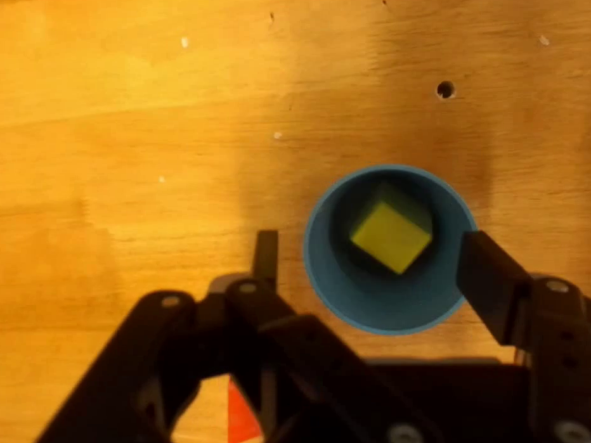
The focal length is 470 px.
distance the yellow block near [390, 237] and the cup near [390, 315]
=> Best guess: 4.3 centimeters.
The point at [382, 96] — depth?
=> Roughly 28.0 centimeters from the viewpoint.
Tell me how far into the scene the cup near [390, 315] sits, measured from the camera.
=> Roughly 22.0 centimeters from the viewpoint.
Let me check the distance from the point at [468, 127] to the point at [171, 75].
=> About 19.1 centimeters.
